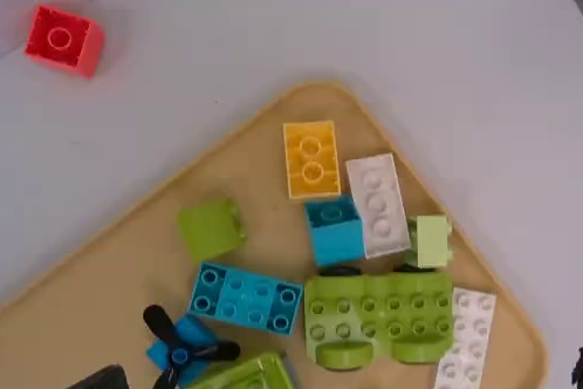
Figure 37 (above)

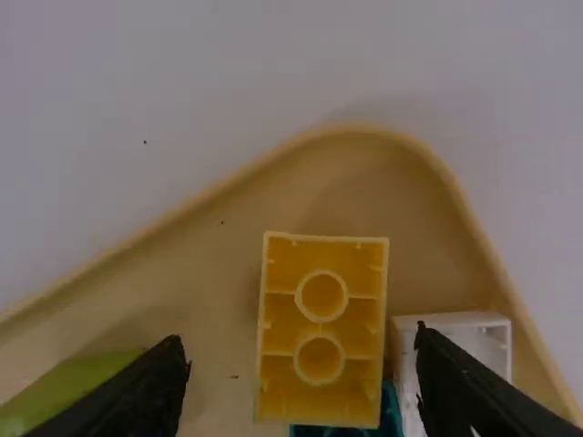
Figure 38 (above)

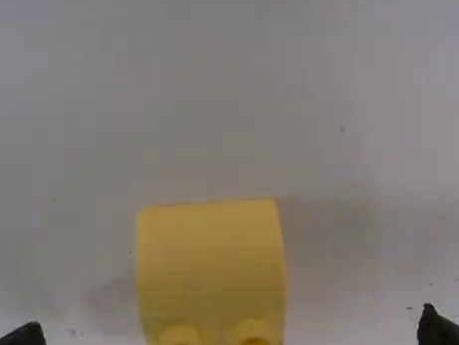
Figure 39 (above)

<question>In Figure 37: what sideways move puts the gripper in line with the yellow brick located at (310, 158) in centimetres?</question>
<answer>2.7cm left</answer>
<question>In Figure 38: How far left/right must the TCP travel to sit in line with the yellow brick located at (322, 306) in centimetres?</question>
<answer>0.5cm right</answer>
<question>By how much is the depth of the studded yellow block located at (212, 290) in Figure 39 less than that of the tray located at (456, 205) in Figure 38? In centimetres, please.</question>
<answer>3.3cm</answer>
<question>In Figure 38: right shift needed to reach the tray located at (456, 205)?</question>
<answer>yes</answer>
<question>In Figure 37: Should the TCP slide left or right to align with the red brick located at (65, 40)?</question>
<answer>left</answer>
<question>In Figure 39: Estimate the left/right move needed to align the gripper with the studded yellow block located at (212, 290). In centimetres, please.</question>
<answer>0.4cm left</answer>
